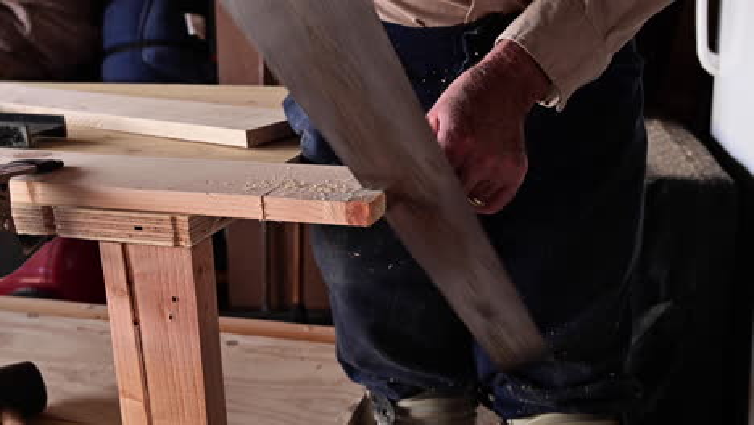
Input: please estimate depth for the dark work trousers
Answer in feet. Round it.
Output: Around 4 feet.
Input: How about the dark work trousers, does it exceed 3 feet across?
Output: no
